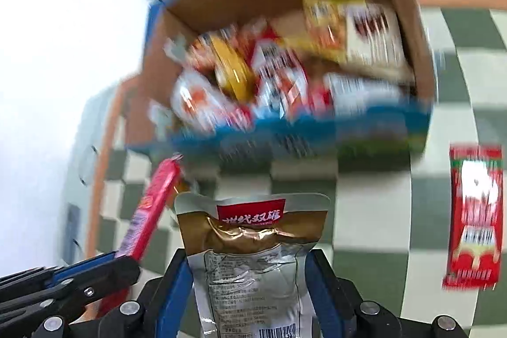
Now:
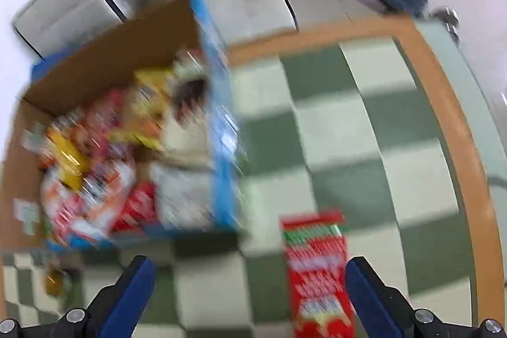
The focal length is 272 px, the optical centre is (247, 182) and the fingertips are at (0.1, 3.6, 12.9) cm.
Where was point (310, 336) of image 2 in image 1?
[463, 269]
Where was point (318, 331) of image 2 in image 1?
[471, 265]
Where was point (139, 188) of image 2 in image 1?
[314, 94]
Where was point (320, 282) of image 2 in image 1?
[481, 212]
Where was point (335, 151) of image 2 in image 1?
[491, 96]
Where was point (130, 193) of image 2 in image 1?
[307, 97]
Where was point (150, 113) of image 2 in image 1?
[327, 28]
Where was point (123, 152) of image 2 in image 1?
[294, 62]
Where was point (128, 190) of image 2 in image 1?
[305, 93]
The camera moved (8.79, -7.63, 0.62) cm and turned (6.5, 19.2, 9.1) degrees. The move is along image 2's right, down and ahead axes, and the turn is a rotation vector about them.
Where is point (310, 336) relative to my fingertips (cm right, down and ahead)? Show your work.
Match in image 1: (463, 269)
Lens distortion: too large to triangulate
Estimated depth ~ 24.7 cm
Right of the camera ~ 6.6 cm
Down from the camera ~ 16.2 cm
Offset = (right, down, depth) - fingertips = (6.6, 16.2, 24.7) - (0.1, 3.6, 12.9) = (6.5, 12.6, 11.8) cm
Between the fingers? no
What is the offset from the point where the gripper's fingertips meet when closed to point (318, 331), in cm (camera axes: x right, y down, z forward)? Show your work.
Match in image 1: (471, 265)
Lens distortion: too large to triangulate
Estimated depth ~ 24.6 cm
Right of the camera ~ 7.3 cm
Down from the camera ~ 15.5 cm
Offset = (right, down, depth) - fingertips = (7.3, 15.5, 24.6) - (0.1, 3.6, 12.9) = (7.2, 11.9, 11.7) cm
Between the fingers? no
